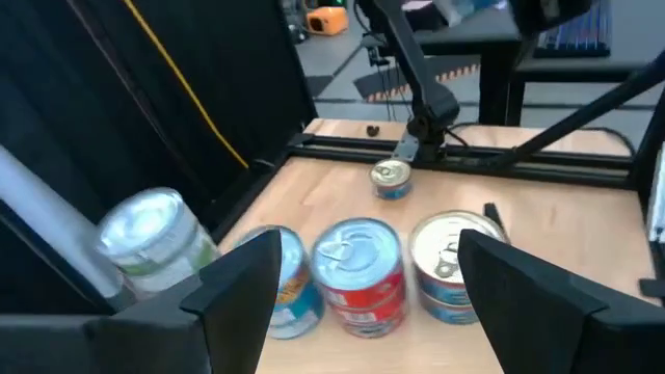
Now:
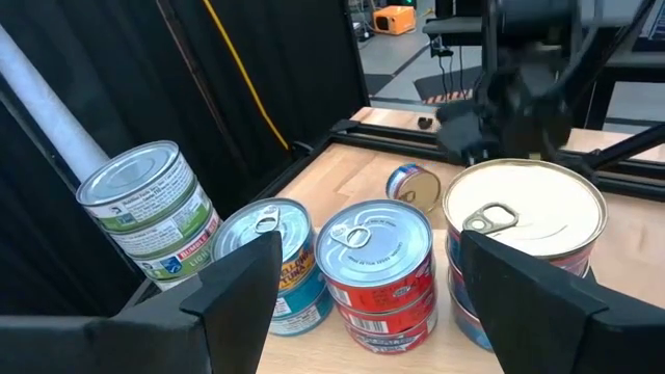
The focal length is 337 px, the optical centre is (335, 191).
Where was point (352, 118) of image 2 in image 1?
[305, 131]
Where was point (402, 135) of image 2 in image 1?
[354, 144]
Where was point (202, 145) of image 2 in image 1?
[151, 167]
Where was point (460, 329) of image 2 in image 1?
[427, 311]
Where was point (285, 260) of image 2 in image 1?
[285, 275]
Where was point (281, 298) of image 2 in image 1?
[286, 308]
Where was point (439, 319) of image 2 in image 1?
[410, 305]
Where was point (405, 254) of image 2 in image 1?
[382, 259]
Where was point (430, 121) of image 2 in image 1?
[377, 128]
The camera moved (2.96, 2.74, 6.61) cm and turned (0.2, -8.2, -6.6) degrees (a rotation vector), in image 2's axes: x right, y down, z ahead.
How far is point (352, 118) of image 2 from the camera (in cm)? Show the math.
Match in image 1: (305, 131)
Lens distortion: small
Without the rotation = (305, 131) rotated by (-0.2, 8.2, 6.6) degrees = (360, 132)
Parallax in y = 132 − 118 = 14 px
Pixels from centre = 132 − 191 = -59 px
Depth = (focal length × move down − pixels from centre × move ahead) ÷ parallax = (337 × 2.74 − (-59) × 6.61) ÷ 14 = (923.38 − (-389.99)) ÷ 14 = 1313.37 ÷ 14 = 93.8 cm
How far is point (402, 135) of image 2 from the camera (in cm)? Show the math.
Match in image 1: (354, 144)
Lens distortion: small
Without the rotation = (354, 144) rotated by (-0.2, 8.2, 6.6) degrees = (408, 150)
Parallax in y = 150 − 135 = 15 px
Pixels from centre = 150 − 191 = -41 px
Depth = (focal length × move down − pixels from centre × move ahead) ÷ parallax = (337 × 2.74 − (-41) × 6.61) ÷ 15 = (923.38 − (-271.01)) ÷ 15 = 1194.39 ÷ 15 = 79.6 cm
